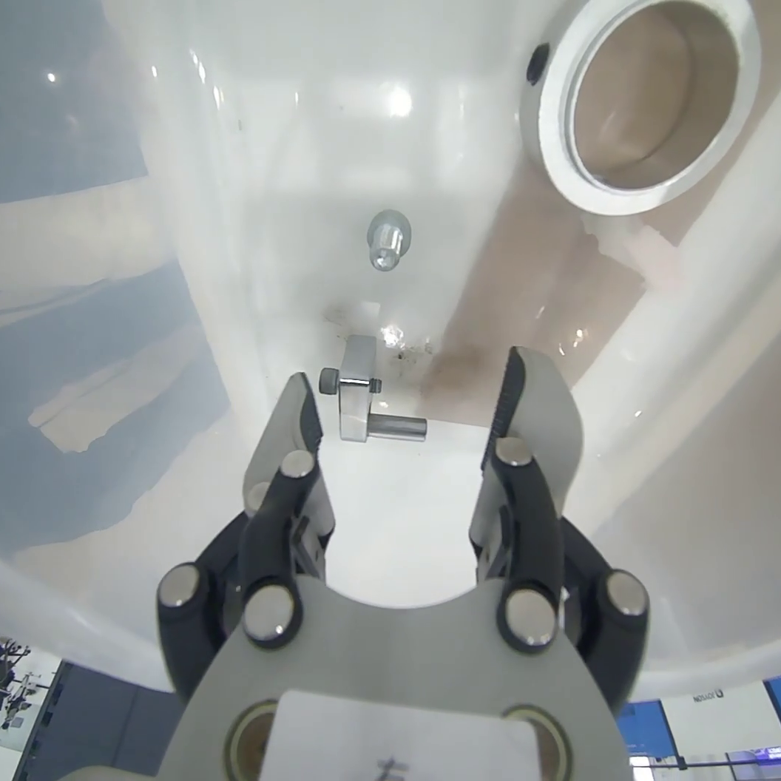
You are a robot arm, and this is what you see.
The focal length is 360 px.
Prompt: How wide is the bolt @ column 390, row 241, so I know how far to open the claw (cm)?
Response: 1.3 cm

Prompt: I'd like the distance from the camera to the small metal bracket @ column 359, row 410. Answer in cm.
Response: 11.6 cm

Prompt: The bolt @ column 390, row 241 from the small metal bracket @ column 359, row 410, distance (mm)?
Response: 54 mm

